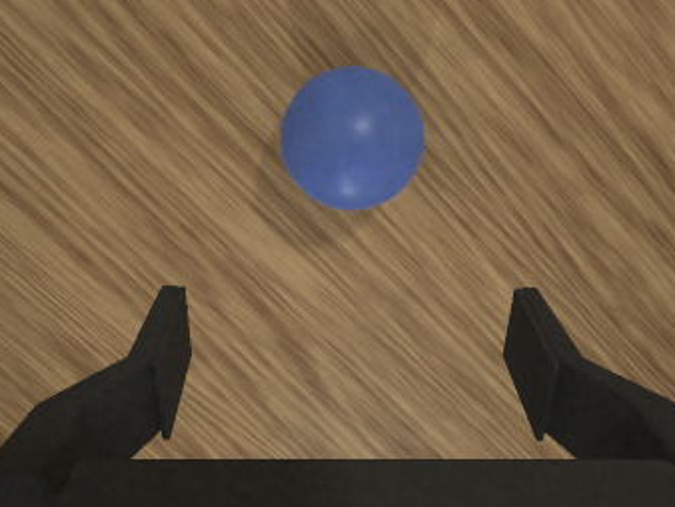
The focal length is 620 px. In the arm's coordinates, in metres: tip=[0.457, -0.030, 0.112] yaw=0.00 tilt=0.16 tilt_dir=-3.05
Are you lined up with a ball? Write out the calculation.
Ball: at (352, 138)
Spot straight below the gripper: (378, 153)
Gap right in the image ≈ -0.011 m
Gap up in the image ≈ 0.007 m
Image right, in the arm's axes = (cos(yaw), sin(yaw)) = (cos(0.00), sin(0.00)) = (1.000, 0.000)
Image up, in the arm's axes = (-sin(yaw), cos(yaw)) = (0.000, 1.000)
Move = gap right * image right + gap up * image up = -0.011 * (1.000, 0.000) + 0.007 * (0.000, 1.000) = (-0.011, 0.007) m
New position = tip + move = (0.457, -0.030) + (-0.011, 0.007) = (0.446, -0.023) m
Distance to move = sqrt((-0.011)^2 + 0.007^2) = 0.013 m
Lined up (within 0.02 m)? 0.013 < 0.02, so yes
